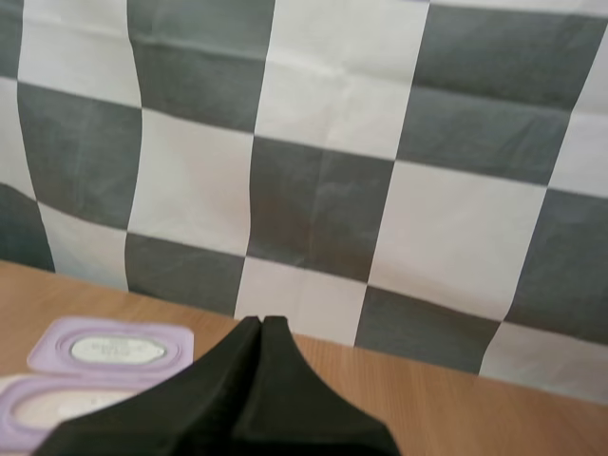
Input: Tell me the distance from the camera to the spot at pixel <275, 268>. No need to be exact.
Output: From the lens, the spot at pixel <275, 268> is about 0.46 metres away.
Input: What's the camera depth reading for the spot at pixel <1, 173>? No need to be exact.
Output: The depth at the spot at pixel <1, 173> is 0.49 metres.
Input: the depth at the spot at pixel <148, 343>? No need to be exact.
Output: The distance between the lens and the spot at pixel <148, 343> is 0.30 metres.
